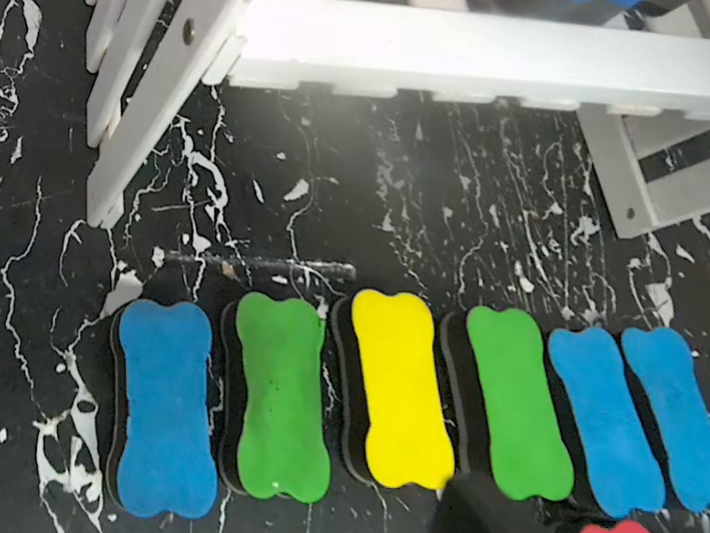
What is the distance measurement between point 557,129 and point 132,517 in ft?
0.981

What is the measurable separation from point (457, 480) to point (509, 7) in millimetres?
155

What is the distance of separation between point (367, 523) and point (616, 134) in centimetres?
23.4

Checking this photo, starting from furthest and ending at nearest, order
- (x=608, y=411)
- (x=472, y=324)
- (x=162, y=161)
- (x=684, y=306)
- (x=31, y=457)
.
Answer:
(x=684, y=306), (x=608, y=411), (x=472, y=324), (x=162, y=161), (x=31, y=457)

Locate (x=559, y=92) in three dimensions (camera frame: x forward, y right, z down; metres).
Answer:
(0.215, 0.055, -0.048)

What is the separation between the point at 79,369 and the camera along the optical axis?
0.258m

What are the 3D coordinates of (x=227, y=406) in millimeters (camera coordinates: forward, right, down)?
(283, -52, 53)

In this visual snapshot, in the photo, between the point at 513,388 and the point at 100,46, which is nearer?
the point at 100,46

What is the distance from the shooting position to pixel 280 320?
0.946 feet

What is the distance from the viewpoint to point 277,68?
167 mm

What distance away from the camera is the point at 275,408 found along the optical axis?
278mm

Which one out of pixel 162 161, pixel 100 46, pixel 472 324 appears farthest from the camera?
pixel 472 324

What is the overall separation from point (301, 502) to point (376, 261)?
10.6 centimetres

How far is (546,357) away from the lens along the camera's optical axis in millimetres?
356

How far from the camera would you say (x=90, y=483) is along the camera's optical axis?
252 mm

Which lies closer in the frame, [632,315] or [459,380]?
[459,380]

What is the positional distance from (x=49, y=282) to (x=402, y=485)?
0.166 meters

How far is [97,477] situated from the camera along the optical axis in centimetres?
25.4

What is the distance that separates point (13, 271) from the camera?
0.825 feet

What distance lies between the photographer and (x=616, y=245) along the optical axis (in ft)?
1.380

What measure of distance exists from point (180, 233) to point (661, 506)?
23.3cm

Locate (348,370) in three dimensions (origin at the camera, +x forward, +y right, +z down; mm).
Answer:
(308, -6, 39)
